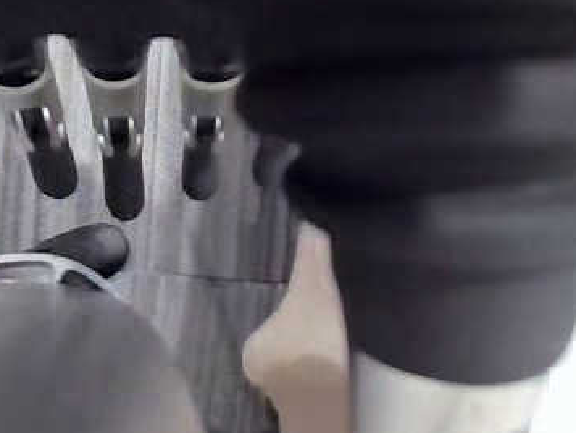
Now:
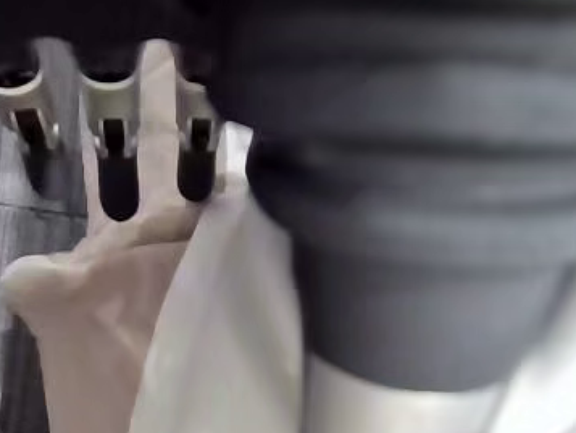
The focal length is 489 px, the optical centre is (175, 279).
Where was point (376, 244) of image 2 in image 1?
moved
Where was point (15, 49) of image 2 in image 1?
on the gripper
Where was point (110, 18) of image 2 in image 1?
on the gripper
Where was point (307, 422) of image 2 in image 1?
on the gripper
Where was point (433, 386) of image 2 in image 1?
on the gripper
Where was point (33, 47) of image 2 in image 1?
on the gripper
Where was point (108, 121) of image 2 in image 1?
on the gripper
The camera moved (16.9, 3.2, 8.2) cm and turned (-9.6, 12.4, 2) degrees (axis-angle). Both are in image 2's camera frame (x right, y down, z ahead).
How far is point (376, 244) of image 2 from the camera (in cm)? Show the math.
Match in image 1: it moved, so can't triangulate
Estimated depth: about 6.3 cm
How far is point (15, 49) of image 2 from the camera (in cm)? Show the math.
Match in image 1: it moves with the camera, so can't triangulate
Estimated depth: about 9.2 cm
